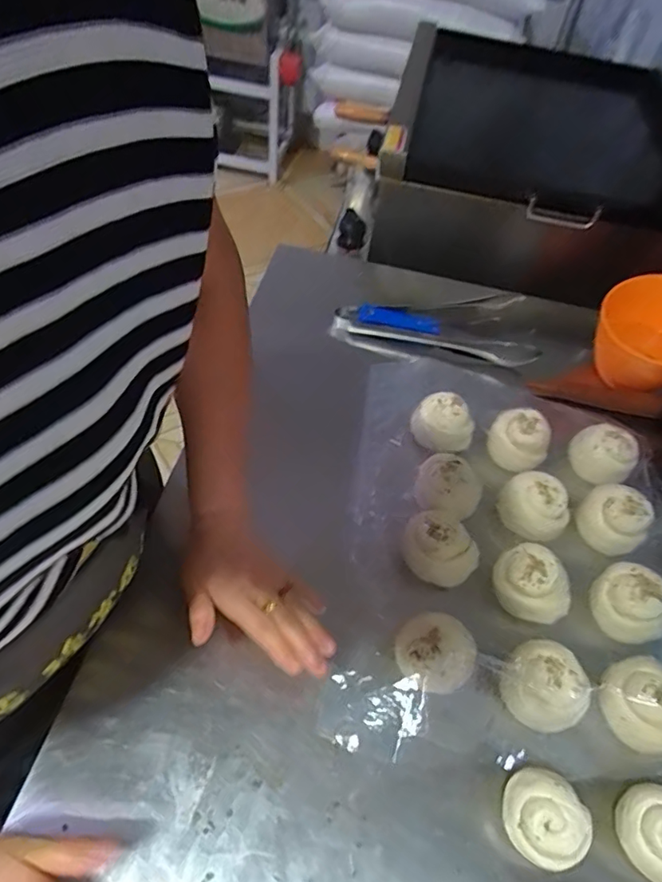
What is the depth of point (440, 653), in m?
0.433
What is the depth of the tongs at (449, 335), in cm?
72.4
